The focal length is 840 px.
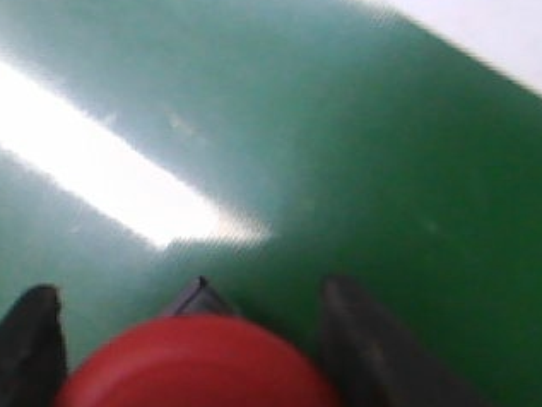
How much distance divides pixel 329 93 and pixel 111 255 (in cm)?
6.4

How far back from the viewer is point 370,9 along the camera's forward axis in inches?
7.92

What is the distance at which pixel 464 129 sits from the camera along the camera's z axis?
0.20 m

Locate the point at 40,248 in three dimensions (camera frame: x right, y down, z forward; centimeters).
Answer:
(-5.4, 1.1, 19.5)

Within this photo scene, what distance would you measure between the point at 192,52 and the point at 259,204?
40 millimetres

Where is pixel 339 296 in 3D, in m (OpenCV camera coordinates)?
(0.009, 0.012, 0.110)

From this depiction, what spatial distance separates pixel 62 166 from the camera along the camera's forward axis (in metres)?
0.20

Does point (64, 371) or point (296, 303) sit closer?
point (64, 371)

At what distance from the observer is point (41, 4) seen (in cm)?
19.9

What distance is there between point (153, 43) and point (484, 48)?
12.4 centimetres

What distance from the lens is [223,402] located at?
9.2 cm

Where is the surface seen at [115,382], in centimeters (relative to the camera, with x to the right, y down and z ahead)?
(-1.7, 1.9, 9.2)

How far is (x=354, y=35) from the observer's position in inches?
7.91

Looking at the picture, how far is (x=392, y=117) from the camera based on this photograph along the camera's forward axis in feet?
0.66

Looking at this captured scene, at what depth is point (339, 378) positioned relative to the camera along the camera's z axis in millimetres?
105

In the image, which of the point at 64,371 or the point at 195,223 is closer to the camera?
the point at 64,371

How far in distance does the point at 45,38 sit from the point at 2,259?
54mm

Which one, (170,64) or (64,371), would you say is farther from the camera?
(170,64)

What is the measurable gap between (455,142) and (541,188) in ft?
0.07

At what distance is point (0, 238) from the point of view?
0.640 ft

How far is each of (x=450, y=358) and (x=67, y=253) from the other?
9.0 cm
